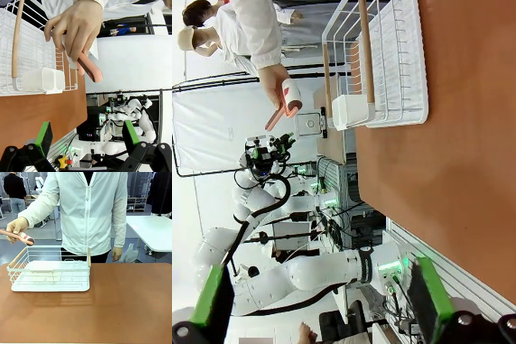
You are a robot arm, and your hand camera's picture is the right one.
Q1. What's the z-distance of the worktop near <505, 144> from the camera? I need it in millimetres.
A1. 447 mm

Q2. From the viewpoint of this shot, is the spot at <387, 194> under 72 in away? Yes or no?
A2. yes

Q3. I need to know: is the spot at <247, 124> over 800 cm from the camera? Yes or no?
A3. no

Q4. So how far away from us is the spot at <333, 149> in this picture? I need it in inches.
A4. 103 in

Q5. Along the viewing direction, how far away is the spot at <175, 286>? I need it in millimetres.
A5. 3550 mm

